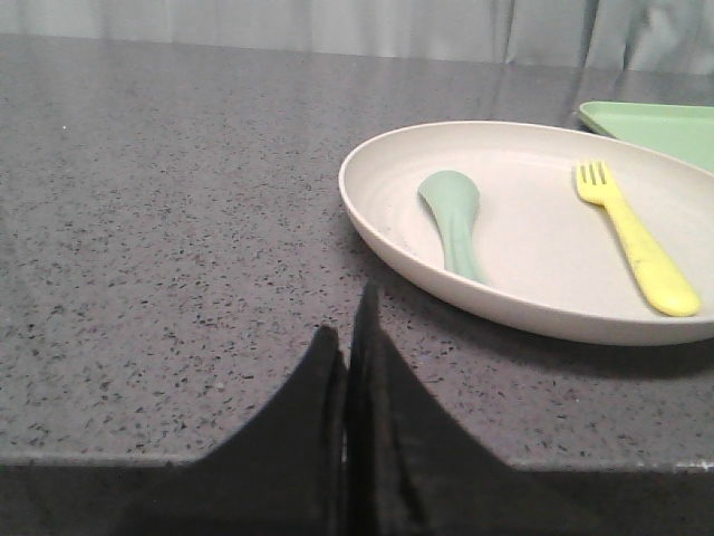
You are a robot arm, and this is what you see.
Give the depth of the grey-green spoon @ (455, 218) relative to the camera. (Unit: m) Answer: About 0.299 metres
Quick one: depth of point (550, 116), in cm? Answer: About 53.0 centimetres
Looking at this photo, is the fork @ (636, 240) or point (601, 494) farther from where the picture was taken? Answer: The fork @ (636, 240)
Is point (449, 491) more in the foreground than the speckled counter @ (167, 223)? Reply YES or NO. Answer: YES
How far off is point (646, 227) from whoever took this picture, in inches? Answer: About 12.5 inches
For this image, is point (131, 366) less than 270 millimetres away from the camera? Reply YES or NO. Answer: YES
